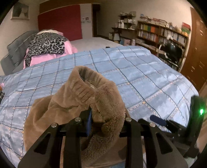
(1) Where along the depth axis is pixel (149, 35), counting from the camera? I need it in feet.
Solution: 5.6
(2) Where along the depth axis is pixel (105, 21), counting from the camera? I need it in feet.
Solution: 11.4
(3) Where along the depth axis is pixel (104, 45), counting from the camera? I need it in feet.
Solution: 5.1
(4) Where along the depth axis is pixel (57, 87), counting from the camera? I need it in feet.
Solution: 1.2
